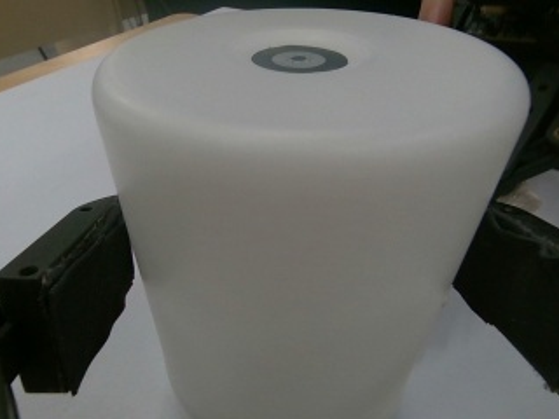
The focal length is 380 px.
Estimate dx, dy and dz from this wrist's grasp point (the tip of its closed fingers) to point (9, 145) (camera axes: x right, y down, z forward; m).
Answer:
(-0.206, -0.050, 0.160)

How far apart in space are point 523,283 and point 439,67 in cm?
4.8

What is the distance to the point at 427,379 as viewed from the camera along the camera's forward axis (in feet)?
0.508

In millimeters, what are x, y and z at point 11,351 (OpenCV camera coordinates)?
(-48, 25, 64)

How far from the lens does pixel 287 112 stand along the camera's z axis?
0.053 m

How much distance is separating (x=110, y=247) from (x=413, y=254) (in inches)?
2.46

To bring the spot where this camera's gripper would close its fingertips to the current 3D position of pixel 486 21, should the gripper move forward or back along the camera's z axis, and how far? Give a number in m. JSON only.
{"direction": "forward", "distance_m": 0.046}

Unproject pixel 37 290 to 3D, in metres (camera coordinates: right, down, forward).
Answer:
(-0.042, 0.014, 0.062)

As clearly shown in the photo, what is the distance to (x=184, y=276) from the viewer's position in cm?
6.8

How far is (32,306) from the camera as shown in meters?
0.063

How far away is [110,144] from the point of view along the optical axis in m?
0.062

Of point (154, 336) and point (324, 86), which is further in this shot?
point (154, 336)

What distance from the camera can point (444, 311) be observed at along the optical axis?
0.584 feet

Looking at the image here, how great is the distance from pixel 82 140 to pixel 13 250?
4.44 inches

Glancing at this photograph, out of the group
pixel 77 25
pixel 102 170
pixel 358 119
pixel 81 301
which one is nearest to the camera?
pixel 358 119

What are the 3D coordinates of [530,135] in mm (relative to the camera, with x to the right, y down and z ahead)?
(93, -28, 147)

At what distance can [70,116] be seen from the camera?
1.011 ft

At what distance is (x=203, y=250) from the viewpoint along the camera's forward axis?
61mm

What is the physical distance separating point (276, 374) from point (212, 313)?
0.020m

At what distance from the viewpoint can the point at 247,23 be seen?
0.085 metres

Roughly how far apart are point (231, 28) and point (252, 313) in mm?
60

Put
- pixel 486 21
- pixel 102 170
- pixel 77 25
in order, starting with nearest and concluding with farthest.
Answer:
1. pixel 486 21
2. pixel 102 170
3. pixel 77 25

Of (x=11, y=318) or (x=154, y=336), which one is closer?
(x=11, y=318)

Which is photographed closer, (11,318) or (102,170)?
(11,318)

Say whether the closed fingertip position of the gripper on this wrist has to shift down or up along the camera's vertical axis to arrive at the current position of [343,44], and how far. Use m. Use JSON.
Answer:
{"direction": "up", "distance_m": 0.036}

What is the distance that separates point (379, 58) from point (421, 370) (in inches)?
5.25

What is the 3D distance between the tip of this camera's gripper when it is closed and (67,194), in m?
0.181
